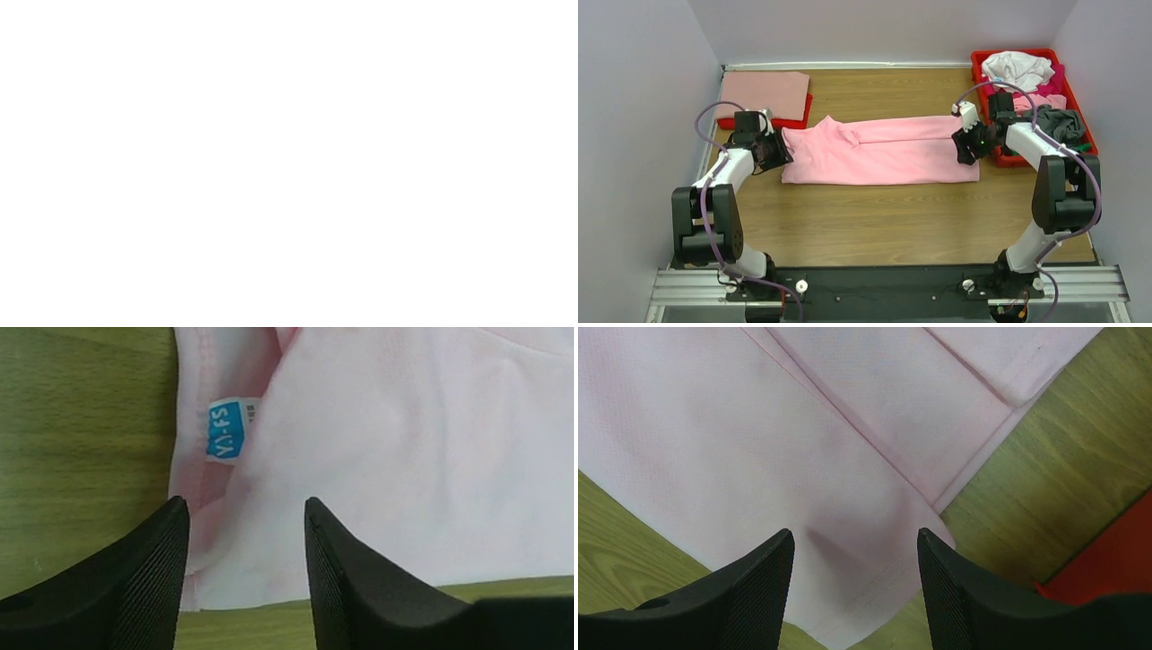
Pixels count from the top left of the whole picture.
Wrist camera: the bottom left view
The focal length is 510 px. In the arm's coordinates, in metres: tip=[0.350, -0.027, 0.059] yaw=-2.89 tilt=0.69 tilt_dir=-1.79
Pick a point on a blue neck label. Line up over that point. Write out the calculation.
Blue neck label: pixel (223, 429)
Spot straight below the gripper: (213, 473)
Gap right in the picture: about 0.003 m
Gap up in the picture: about 0.017 m
Picture right, in the arm's axes = (cos(yaw), sin(yaw)) = (cos(-2.89), sin(-2.89)) = (-0.969, -0.249)
Picture up, in the arm's axes = (-sin(yaw), cos(yaw)) = (0.249, -0.969)
Move = gap right * picture right + gap up * picture up = 0.003 * (-0.969, -0.249) + 0.017 * (0.249, -0.969) = (0.001, -0.017) m
Target = tip + move = (0.350, -0.027) + (0.001, -0.017) = (0.351, -0.044) m
Length of the move = sqrt(0.001^2 + (-0.017)^2) = 0.017 m
Lined up already (within 0.02 m)? 0.017 < 0.02, so yes
